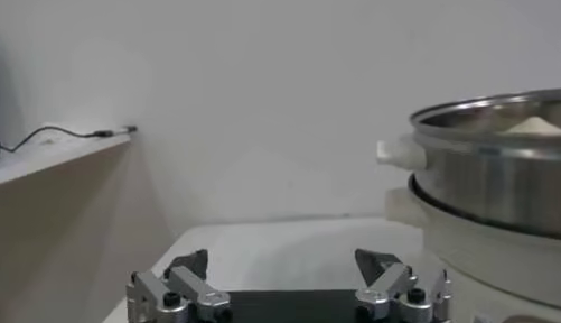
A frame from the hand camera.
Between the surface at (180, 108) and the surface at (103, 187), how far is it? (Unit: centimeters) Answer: 25.0
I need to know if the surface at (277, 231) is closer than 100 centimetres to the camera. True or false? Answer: True.
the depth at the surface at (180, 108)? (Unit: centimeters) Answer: 70.9
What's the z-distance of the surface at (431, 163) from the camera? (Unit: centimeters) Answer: 33.0
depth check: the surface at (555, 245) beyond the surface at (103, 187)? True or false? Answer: False.
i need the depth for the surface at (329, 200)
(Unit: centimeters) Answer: 71.0
